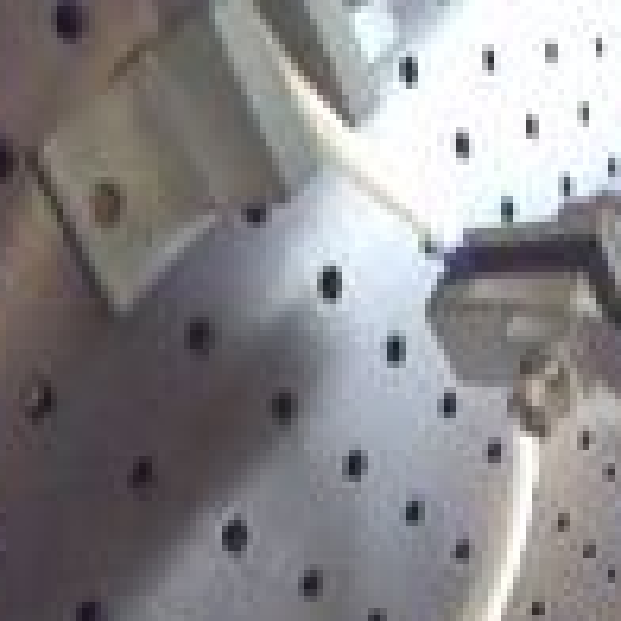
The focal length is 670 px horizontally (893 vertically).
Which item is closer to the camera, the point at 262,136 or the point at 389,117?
the point at 262,136

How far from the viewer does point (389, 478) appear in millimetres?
170

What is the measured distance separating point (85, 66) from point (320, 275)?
0.070m

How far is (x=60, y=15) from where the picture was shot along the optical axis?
12.4cm

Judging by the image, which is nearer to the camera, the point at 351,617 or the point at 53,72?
the point at 53,72

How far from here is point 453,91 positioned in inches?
7.06

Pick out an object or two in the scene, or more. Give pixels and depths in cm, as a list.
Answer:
- grey metal fixture (174, 117): 12.7 cm

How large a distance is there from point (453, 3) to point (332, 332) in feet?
0.265

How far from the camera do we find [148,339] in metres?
0.130

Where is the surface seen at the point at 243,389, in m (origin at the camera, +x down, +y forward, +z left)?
(0.013, 0.144, 0.014)

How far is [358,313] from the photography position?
0.530 feet

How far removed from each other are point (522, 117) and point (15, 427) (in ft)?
0.524

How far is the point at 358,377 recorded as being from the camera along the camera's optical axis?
16.2cm

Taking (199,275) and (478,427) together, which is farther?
(478,427)

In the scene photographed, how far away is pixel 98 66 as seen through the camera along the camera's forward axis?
12.1 cm

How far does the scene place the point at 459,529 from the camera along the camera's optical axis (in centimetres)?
18.8

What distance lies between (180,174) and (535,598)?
165 millimetres

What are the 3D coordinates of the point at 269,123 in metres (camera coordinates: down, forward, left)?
(-0.024, 0.112, 0.007)
